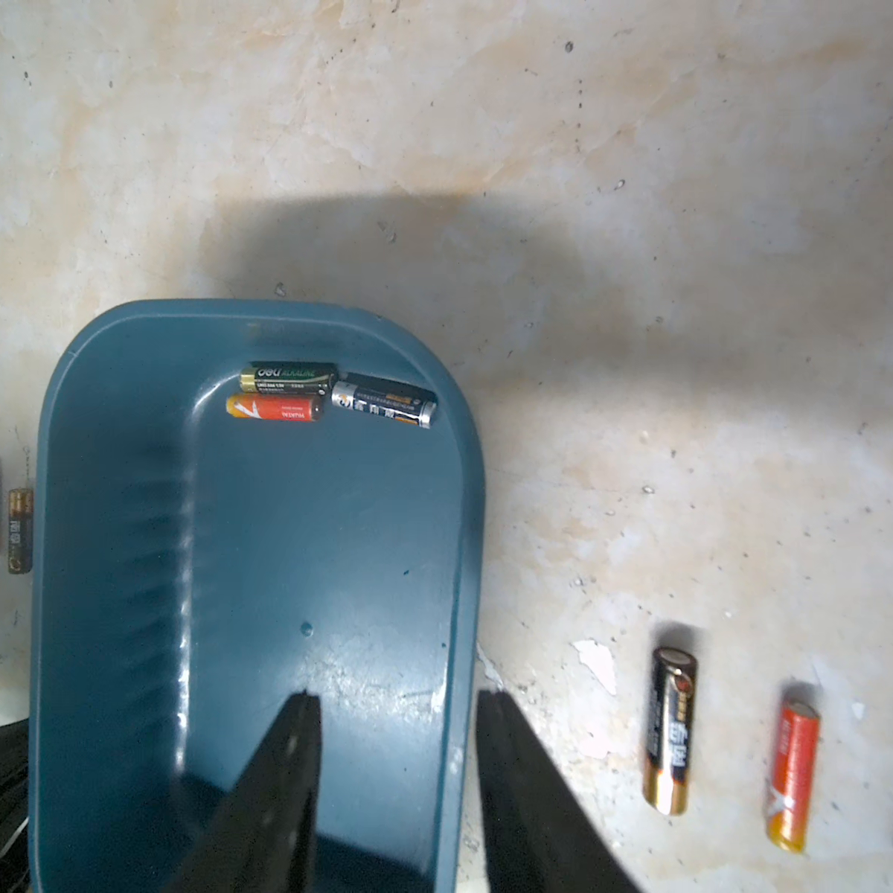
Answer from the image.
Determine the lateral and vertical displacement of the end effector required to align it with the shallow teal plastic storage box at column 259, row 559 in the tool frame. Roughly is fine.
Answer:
left: 6 cm, then down: 6 cm
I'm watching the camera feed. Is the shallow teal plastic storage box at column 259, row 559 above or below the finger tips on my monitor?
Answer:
above
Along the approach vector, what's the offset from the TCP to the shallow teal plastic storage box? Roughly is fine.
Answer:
12 cm
